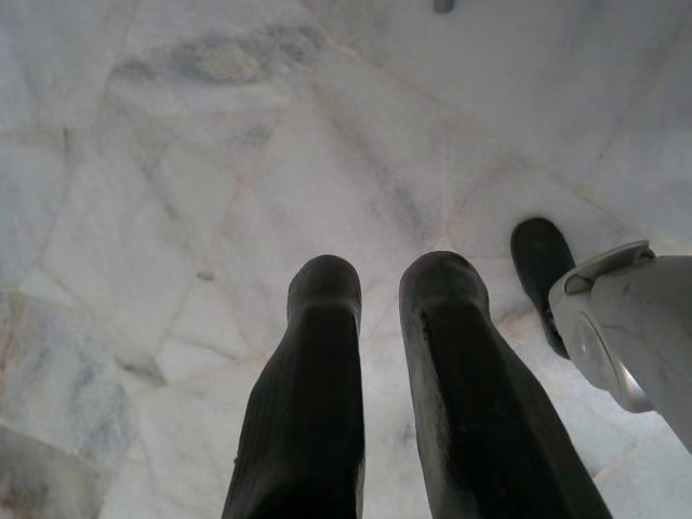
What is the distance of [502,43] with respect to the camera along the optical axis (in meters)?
0.560

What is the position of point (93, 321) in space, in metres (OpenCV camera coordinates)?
(-0.475, 0.117, 0.820)

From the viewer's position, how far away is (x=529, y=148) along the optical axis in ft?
1.856

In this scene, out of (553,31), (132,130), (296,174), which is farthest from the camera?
(132,130)

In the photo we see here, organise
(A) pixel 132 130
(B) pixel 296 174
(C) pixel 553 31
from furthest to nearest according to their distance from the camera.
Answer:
1. (A) pixel 132 130
2. (B) pixel 296 174
3. (C) pixel 553 31

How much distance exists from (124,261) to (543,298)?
0.678 metres

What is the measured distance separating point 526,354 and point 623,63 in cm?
38.1

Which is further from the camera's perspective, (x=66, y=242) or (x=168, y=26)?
(x=66, y=242)

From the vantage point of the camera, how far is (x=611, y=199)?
549mm

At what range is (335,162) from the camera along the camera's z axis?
2.097ft

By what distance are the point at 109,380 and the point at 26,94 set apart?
544 millimetres

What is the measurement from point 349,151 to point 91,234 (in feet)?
1.659

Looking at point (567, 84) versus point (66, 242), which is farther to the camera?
point (66, 242)

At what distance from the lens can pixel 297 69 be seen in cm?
63.8

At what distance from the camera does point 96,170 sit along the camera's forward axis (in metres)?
0.773

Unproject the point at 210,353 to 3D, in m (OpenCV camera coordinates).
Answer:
(-0.235, 0.159, 0.749)

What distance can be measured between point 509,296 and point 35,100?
879mm

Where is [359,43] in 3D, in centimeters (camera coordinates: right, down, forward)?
(1.4, -29.7, 61.0)

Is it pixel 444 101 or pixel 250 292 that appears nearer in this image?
pixel 444 101

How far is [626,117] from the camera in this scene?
0.533 metres

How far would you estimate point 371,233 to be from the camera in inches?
25.15

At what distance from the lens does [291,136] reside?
654 millimetres

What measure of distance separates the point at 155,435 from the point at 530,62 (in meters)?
0.856
